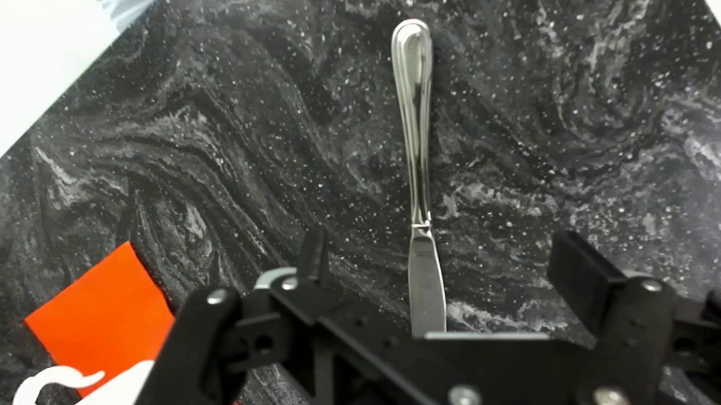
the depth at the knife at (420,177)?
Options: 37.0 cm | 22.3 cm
22.3 cm
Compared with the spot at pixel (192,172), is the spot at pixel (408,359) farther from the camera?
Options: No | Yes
No
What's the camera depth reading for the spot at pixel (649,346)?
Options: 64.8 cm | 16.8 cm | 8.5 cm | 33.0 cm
8.5 cm
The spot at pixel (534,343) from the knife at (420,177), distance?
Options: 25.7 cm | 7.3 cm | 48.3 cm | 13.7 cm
13.7 cm
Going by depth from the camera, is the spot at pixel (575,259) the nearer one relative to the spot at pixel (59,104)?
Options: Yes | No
Yes
